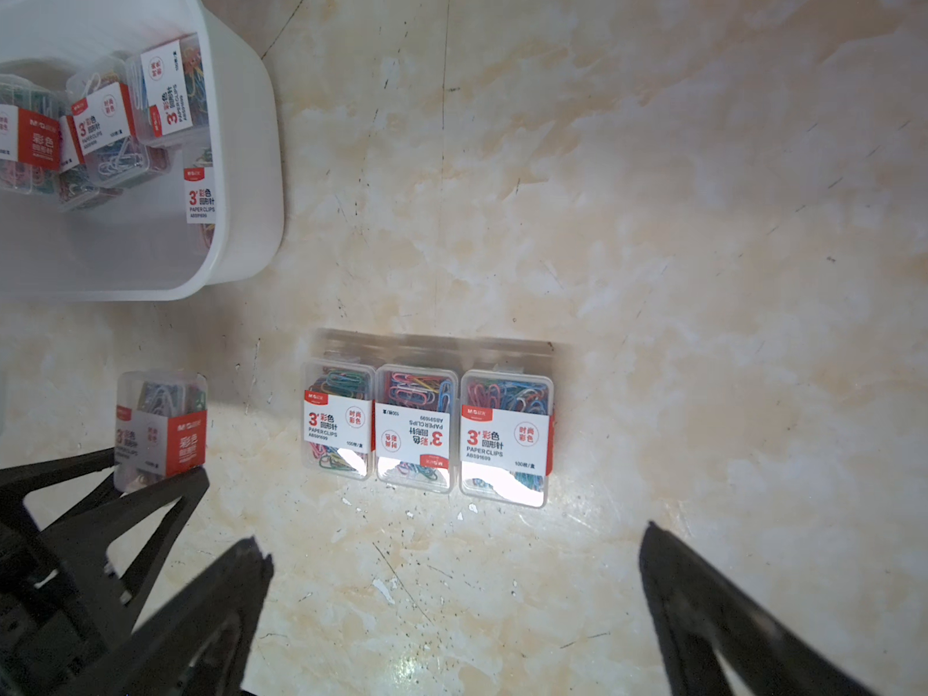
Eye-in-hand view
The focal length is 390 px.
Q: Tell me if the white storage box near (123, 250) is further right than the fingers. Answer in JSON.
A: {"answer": false}
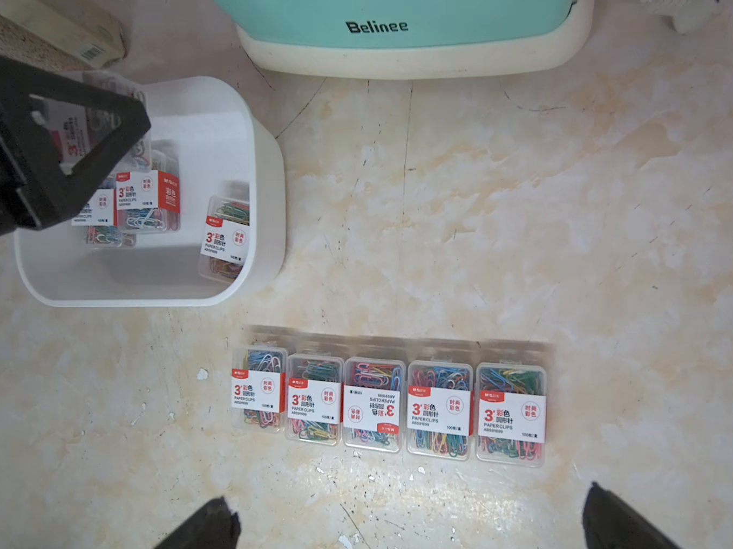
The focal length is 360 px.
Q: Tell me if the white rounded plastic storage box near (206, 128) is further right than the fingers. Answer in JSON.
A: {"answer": false}
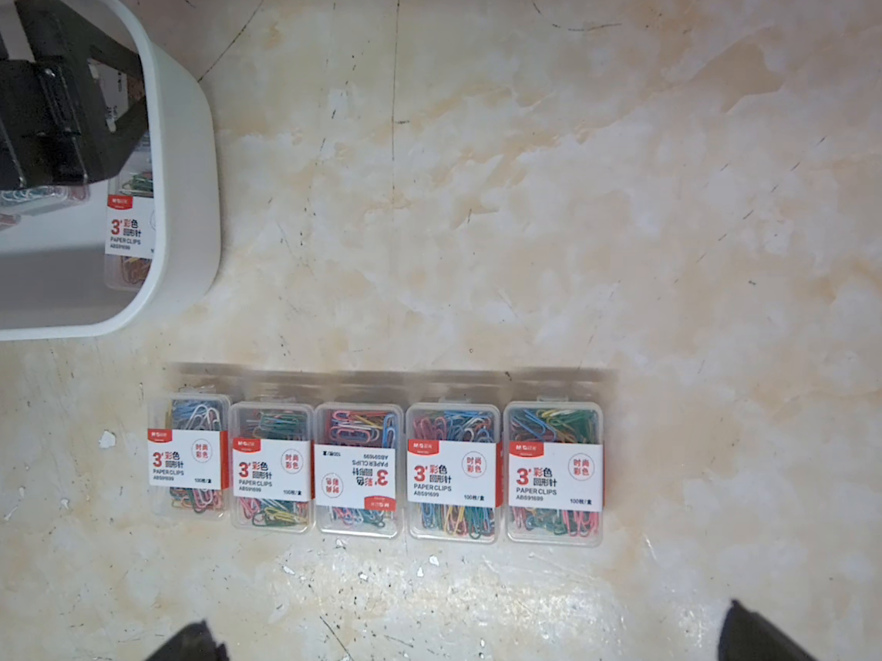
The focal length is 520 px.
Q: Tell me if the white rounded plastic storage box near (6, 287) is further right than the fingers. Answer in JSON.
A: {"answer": false}
